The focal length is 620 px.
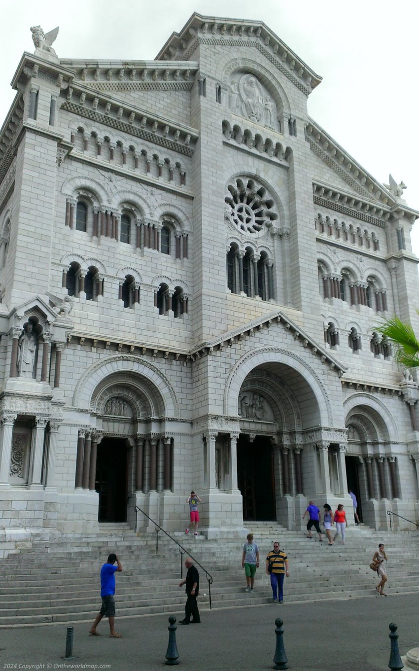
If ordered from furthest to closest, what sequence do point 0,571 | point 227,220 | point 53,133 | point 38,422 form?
point 227,220 → point 53,133 → point 38,422 → point 0,571

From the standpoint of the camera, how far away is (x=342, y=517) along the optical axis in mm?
25922

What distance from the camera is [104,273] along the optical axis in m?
27.7

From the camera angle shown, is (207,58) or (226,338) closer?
(226,338)

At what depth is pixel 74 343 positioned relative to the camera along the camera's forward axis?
25547 millimetres

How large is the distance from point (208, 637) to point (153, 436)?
14.2 m

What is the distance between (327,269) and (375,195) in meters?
7.54

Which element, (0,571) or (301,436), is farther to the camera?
(301,436)

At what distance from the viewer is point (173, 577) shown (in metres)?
19.3

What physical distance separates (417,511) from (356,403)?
260 inches

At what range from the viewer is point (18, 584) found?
1703cm

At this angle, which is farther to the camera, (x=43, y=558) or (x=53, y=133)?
(x=53, y=133)

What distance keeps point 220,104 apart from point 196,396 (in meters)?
16.1

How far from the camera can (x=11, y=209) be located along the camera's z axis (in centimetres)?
2764

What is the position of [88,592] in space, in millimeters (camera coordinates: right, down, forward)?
(-3304, 7012, 17000)

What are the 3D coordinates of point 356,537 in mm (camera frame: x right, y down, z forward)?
(6510, 8950, 27641)

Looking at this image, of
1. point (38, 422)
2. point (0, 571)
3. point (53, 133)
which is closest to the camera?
point (0, 571)

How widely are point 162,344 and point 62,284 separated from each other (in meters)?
5.06

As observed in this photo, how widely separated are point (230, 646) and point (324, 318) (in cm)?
2415

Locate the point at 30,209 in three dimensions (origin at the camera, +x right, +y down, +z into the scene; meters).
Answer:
(-7.37, -5.17, 25.59)

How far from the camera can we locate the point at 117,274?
28.1 m

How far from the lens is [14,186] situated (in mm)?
27234

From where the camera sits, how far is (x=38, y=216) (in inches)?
1013
